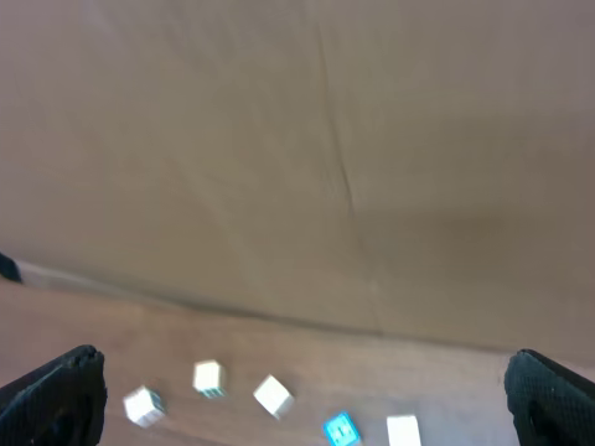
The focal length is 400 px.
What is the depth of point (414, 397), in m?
0.459
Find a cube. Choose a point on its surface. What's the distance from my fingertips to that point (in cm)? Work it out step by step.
Where the fingertips would meet: pixel (314, 369), depth ≈ 9.5 cm
Cube: pixel (140, 402), depth ≈ 50.1 cm
Ahead = object depth - fingertip depth = 50.1 - 9.5 = 40.6 cm
Right of the fingertips ≈ -21.9 cm
Down from the fingertips ≈ 19.2 cm
Straight-line distance = √(ahead² + right² + down²) = √(40.6² + (-21.9)² + 19.2²) = 50.0 cm
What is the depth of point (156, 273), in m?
0.580
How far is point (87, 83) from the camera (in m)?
0.314
